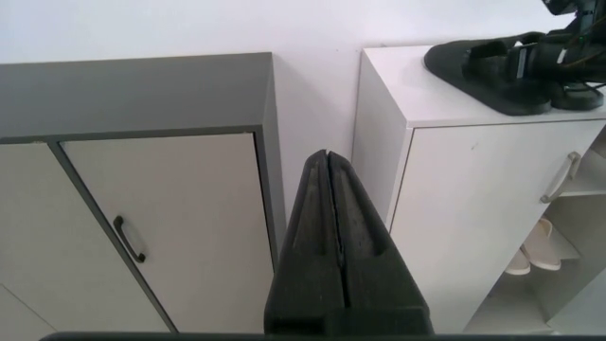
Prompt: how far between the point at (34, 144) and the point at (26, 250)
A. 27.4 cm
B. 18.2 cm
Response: A. 27.4 cm

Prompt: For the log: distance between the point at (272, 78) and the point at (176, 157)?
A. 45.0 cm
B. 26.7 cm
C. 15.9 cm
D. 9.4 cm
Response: B. 26.7 cm

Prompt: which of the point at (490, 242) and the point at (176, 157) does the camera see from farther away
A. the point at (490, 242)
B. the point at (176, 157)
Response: A. the point at (490, 242)

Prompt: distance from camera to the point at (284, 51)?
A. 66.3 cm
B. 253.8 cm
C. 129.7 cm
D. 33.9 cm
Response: A. 66.3 cm

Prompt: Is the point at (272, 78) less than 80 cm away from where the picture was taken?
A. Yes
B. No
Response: A. Yes

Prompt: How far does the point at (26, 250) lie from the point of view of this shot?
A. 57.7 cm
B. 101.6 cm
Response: A. 57.7 cm

